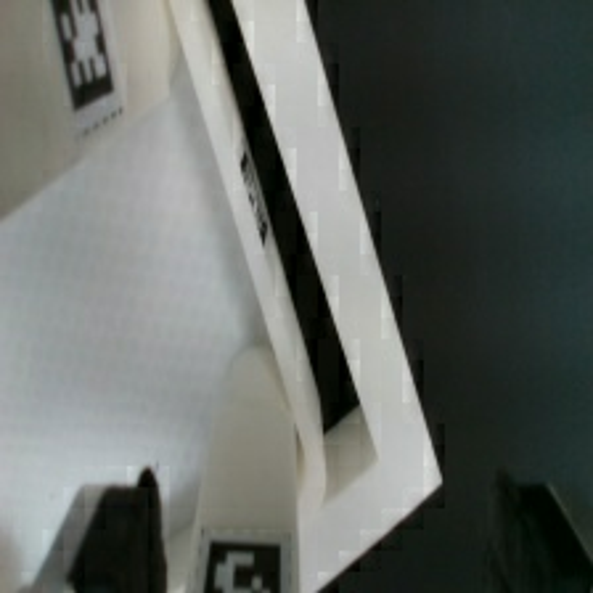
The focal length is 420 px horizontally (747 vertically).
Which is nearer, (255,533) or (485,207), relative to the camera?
(255,533)

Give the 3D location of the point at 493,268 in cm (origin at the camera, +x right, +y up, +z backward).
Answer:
(8.3, 0.6, -18.1)

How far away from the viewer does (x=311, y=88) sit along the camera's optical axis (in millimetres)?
137

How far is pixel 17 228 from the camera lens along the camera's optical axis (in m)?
0.170

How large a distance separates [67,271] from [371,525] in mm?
139

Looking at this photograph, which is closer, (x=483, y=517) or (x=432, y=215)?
(x=432, y=215)

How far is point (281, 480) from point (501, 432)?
11.9cm

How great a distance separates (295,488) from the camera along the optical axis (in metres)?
0.135

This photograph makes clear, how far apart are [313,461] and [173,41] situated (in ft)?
0.328

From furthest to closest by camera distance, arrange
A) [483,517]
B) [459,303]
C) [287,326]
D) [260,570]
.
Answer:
1. [483,517]
2. [459,303]
3. [287,326]
4. [260,570]

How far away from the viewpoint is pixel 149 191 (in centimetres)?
16.9

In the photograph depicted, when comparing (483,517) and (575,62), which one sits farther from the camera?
(483,517)

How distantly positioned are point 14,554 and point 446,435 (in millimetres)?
208

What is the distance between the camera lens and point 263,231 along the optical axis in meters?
0.158

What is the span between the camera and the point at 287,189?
17.1cm

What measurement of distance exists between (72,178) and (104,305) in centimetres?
3.1

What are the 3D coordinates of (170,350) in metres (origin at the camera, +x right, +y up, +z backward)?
(-0.057, -0.015, -0.183)

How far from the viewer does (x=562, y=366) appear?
19.2cm

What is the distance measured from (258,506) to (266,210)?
0.071 metres

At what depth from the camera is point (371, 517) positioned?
17.2 centimetres

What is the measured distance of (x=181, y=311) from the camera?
179 millimetres

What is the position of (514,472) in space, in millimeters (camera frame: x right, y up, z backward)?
(103, -49, -202)

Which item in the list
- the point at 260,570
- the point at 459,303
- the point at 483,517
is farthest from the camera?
the point at 483,517
